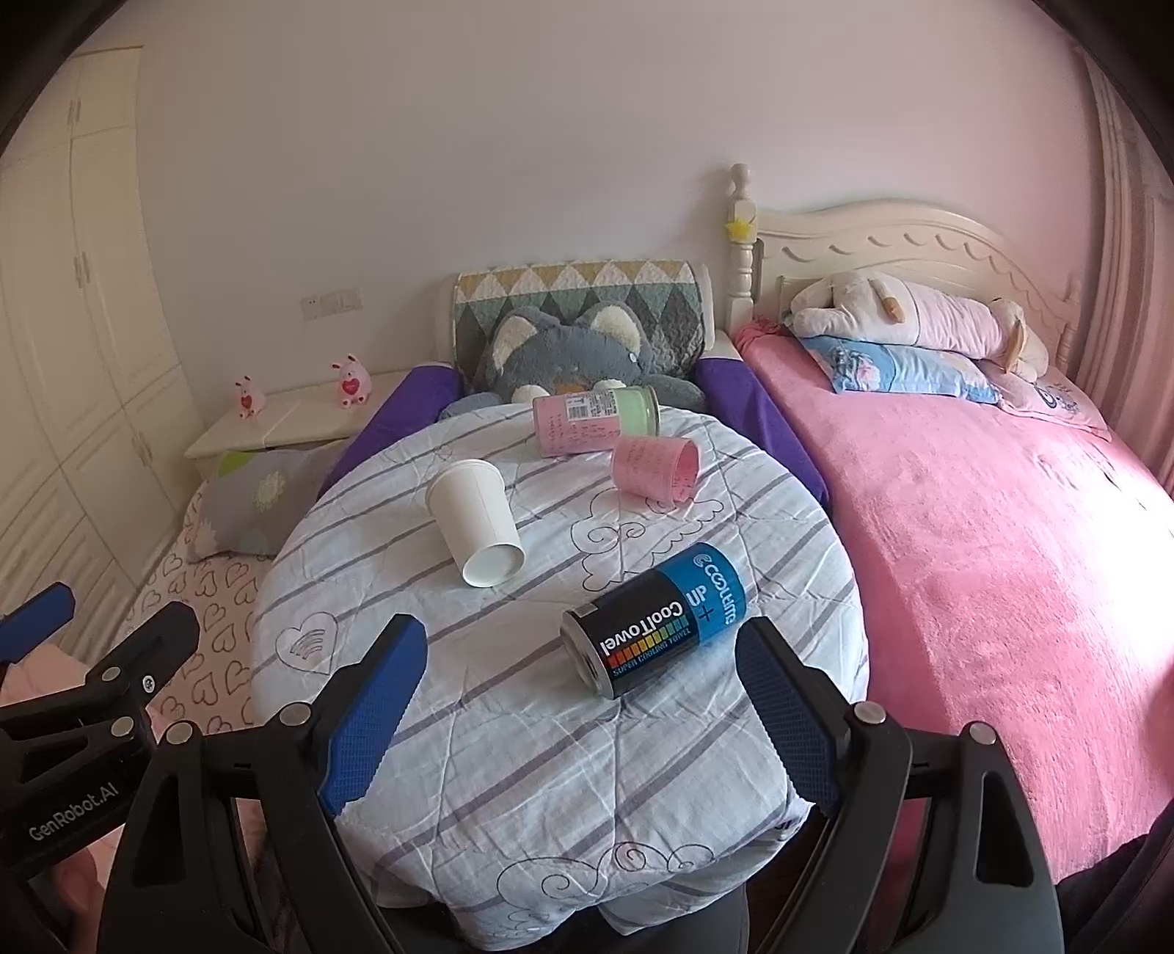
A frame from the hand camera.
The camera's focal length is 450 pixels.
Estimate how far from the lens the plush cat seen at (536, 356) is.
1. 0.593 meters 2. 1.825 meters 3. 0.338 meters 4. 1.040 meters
4
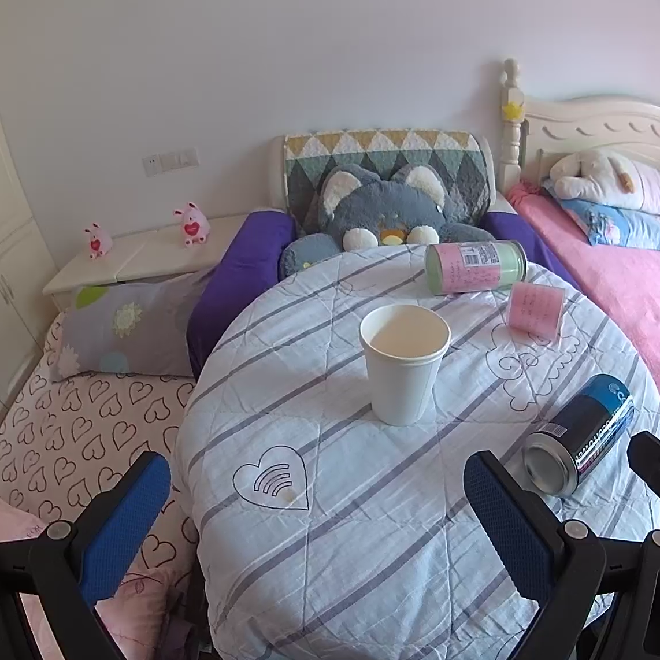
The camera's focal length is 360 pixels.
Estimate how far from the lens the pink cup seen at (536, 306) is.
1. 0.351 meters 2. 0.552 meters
1
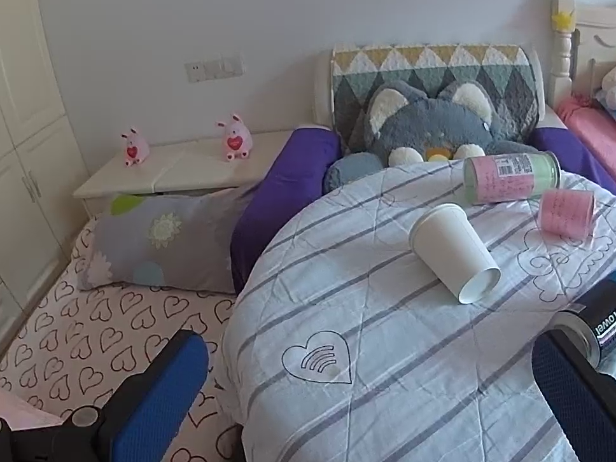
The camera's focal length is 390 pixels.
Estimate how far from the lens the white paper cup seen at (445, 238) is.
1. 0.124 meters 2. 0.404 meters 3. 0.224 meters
2
